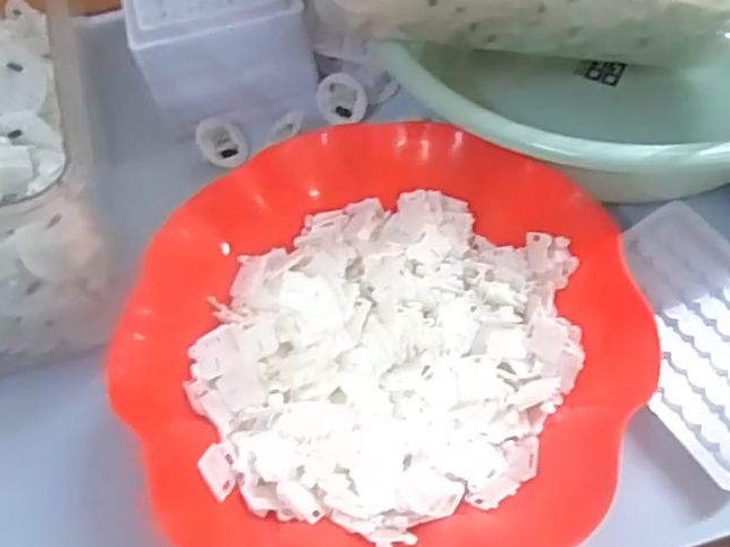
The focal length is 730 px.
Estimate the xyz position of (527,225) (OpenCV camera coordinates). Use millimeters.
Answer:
(83, -24, 364)

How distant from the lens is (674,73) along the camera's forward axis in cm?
45.4

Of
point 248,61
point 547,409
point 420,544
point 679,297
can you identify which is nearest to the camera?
point 420,544

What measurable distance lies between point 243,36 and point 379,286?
0.558 ft

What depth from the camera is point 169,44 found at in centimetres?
41.8

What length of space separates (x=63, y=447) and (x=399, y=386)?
175 mm

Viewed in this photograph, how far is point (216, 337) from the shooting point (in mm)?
347

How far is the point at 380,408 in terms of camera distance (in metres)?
0.340

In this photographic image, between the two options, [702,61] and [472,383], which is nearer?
[472,383]

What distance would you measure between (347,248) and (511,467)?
0.440 ft

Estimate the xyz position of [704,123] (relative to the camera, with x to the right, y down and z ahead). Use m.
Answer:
(0.224, -0.099, 0.465)

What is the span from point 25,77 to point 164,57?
0.086 metres

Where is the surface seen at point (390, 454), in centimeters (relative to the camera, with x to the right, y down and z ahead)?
(1.2, 8.2, 33.1)

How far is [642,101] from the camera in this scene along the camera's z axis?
463 millimetres

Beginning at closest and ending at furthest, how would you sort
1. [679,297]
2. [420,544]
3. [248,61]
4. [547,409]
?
[420,544]
[547,409]
[679,297]
[248,61]

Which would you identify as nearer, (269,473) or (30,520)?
(269,473)

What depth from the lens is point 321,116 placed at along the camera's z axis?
1.558 feet

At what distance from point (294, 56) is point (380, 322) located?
7.27 inches

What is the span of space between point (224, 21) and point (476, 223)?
0.184 metres

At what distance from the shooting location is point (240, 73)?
444 mm

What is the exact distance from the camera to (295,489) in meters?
0.310

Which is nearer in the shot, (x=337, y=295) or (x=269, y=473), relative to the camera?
(x=269, y=473)

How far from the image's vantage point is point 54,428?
0.387m
